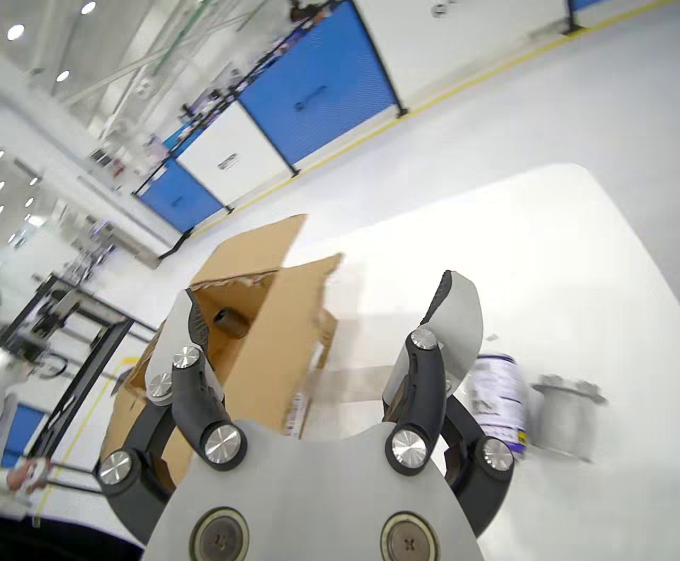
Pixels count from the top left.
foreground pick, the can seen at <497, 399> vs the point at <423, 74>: the can seen at <497, 399>
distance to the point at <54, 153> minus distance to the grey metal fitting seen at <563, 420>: 9.8 feet
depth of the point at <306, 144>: 9.8 feet
